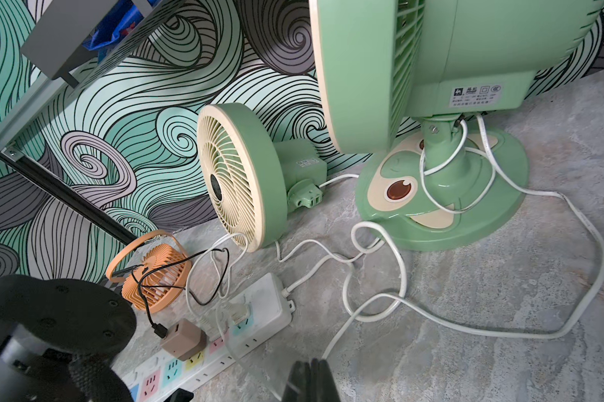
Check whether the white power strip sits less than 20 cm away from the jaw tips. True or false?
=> False
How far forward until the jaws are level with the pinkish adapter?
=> 18.4 cm
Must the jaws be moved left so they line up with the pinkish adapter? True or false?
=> True
